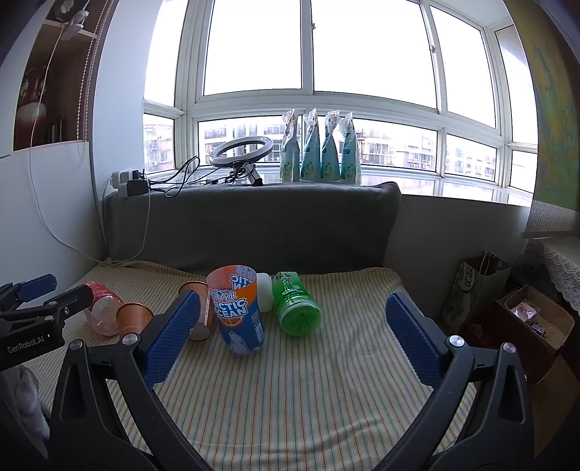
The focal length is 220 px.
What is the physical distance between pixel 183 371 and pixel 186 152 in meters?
1.233

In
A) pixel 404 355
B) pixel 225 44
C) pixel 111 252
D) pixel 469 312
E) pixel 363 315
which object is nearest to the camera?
pixel 404 355

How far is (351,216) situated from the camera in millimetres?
512

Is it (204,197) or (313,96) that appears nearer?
(204,197)

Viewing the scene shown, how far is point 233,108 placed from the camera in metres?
1.106

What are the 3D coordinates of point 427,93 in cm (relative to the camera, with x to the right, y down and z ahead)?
(90.5, -90.3, 107.0)

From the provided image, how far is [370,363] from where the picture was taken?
262 mm

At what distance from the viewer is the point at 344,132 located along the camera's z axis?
0.624 meters

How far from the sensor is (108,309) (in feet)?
0.882

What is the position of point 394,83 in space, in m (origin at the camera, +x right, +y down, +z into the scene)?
(0.644, -0.919, 1.068)

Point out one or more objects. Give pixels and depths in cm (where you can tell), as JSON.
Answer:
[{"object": "green tea bottle", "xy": [295, 302], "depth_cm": 31.8}, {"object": "cardboard box", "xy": [526, 326]}, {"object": "blue-orange Arctic Ocean cup", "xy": [237, 309], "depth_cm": 25.9}]

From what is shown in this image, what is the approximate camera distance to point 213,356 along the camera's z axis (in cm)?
28.1

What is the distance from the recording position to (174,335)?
0.077 m

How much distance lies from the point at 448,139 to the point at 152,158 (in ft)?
5.905

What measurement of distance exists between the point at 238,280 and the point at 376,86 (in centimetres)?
136.1

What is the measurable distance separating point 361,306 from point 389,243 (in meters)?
0.223

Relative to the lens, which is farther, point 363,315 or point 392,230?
point 392,230

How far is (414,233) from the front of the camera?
0.526 m
